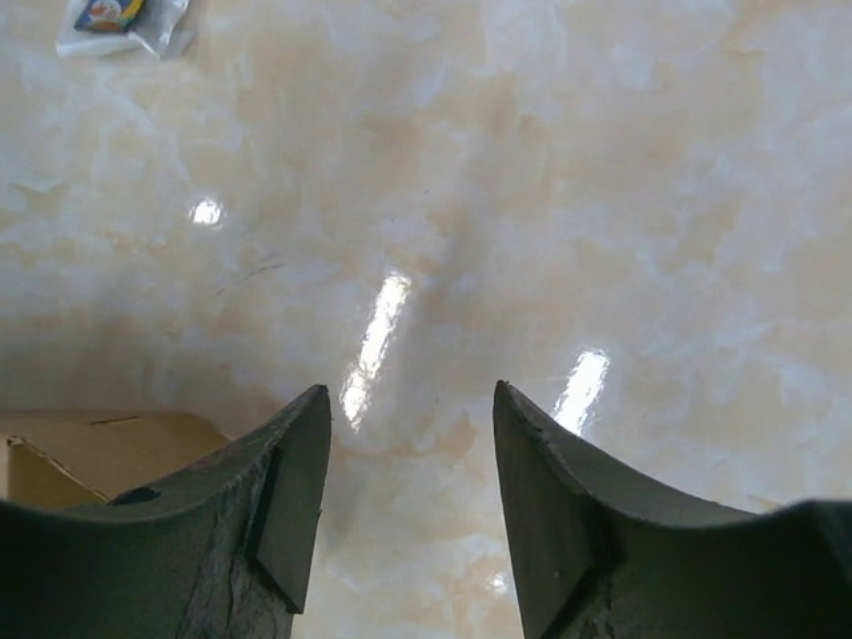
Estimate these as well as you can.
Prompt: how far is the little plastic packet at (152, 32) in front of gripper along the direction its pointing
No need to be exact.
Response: It's 14 centimetres.

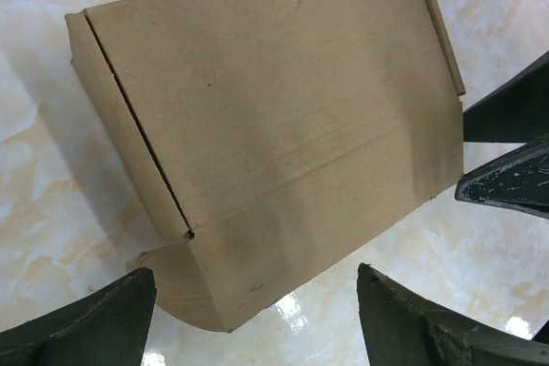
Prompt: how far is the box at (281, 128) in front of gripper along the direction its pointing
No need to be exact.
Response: It's 6 centimetres.

